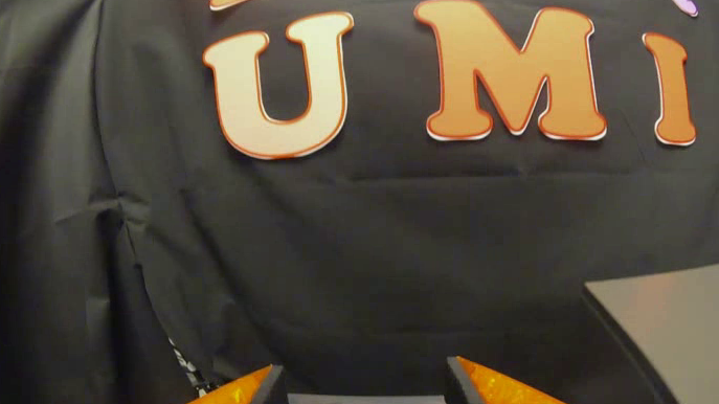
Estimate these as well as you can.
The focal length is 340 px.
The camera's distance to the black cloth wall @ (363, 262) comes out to 71.6 cm.
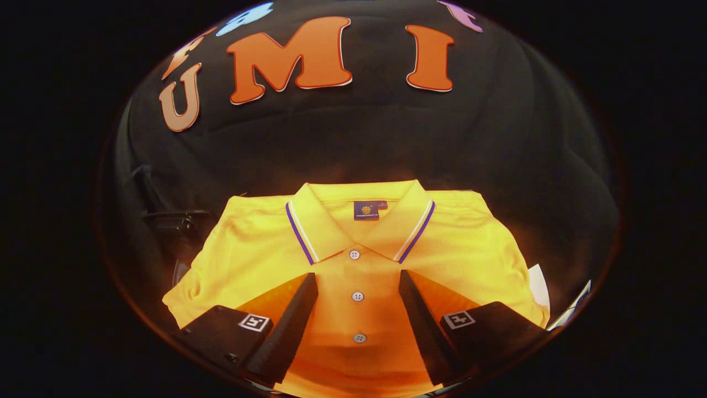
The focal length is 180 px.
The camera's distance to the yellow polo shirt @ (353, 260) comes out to 17.9 cm.
